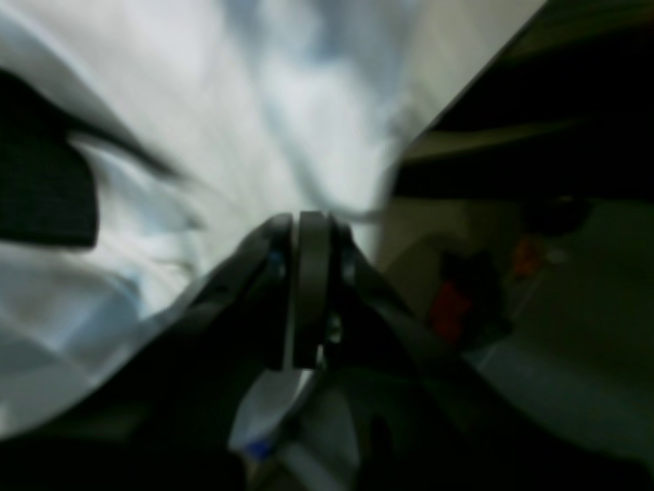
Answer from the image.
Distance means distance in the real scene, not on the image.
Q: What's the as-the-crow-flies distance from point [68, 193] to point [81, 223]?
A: 10 mm
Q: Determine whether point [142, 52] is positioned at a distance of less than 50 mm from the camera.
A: No
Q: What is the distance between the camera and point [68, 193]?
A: 116 mm
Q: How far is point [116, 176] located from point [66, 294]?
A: 43 mm
